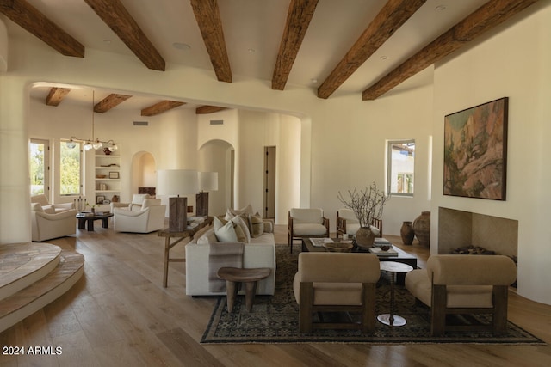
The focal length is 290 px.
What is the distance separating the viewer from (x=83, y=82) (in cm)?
487

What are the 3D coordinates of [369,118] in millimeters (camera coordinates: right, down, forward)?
(2334, -1620, 7156)

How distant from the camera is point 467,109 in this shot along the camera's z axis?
4.34 meters

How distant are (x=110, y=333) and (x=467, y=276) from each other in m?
3.17

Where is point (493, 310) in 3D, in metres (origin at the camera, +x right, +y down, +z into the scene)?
(1.96, 1.14, 2.59)

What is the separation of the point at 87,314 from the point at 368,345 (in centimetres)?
275

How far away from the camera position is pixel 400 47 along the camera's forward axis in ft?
15.1

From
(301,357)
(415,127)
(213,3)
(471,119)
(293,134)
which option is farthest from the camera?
(293,134)

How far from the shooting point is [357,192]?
7172 mm

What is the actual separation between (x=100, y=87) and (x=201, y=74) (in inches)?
70.7

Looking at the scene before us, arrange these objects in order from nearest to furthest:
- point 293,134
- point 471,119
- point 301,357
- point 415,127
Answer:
point 301,357 → point 471,119 → point 415,127 → point 293,134

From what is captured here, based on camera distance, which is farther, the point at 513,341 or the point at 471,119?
the point at 471,119

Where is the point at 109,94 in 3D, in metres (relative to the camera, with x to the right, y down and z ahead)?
(-4.57, -2.47, 7.96)

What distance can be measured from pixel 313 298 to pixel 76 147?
9816 mm

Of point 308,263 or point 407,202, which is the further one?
point 407,202

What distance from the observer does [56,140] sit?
880cm

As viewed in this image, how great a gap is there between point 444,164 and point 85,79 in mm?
6232

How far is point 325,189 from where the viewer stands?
7.11 metres

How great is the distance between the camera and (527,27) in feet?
11.3

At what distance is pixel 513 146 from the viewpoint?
142 inches

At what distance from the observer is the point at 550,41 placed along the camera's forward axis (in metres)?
3.20

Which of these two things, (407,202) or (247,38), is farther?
(407,202)

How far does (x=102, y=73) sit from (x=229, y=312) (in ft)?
14.9
